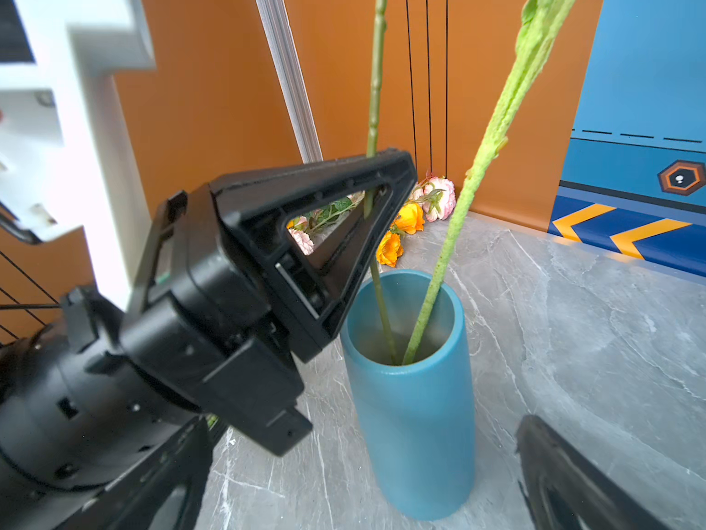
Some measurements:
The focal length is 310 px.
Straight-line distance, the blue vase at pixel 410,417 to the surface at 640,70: 0.468 metres.
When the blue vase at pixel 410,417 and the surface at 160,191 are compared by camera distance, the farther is the surface at 160,191.
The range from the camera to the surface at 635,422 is 0.300 metres.
